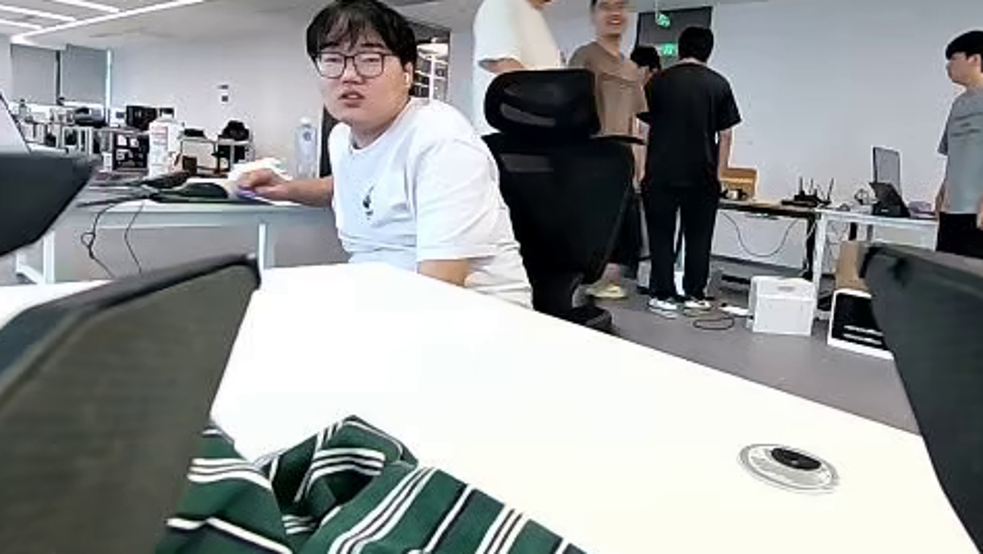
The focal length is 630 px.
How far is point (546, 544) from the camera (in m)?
0.25
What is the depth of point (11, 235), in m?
0.19
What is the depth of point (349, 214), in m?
1.16
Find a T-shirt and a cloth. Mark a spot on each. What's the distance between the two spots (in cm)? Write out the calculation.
T-shirt: at (417, 198), depth ≈ 109.3 cm
Cloth: at (326, 540), depth ≈ 23.3 cm
Gap in the image plane ≈ 22.2 cm
Depth gap = 109.3 − 23.3 = 86.0 cm
Total distance = √(gap in the image plane² + depth gap²) = √(22.2² + 86.0²) = 88.8 cm
